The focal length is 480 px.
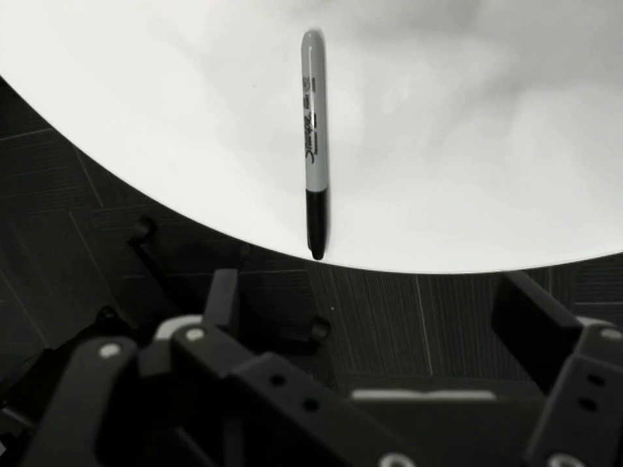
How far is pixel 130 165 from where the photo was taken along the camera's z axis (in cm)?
31.5

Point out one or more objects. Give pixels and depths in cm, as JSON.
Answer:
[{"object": "table", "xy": [537, 168], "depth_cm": 25.2}, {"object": "pen", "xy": [316, 142], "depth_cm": 26.5}]

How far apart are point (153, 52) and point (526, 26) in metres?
0.193

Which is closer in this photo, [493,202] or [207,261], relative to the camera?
[493,202]

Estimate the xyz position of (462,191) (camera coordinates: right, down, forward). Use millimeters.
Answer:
(82, -23, 268)

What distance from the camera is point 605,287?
3.580 ft

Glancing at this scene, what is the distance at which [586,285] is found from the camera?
1101 millimetres

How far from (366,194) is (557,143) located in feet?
0.322

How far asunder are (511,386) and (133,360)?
4.517 feet

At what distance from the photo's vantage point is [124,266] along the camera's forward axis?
144.0 centimetres

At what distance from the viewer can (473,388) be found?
1335mm

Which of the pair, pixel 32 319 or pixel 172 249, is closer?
pixel 172 249

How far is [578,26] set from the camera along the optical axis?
0.715 ft

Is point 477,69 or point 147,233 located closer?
point 477,69

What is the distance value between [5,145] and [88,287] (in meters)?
0.509

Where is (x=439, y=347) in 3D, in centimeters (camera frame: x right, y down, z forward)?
(33.7, 30.3, 129.4)

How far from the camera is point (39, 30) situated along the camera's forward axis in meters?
0.279

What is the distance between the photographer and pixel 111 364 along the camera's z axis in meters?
0.099
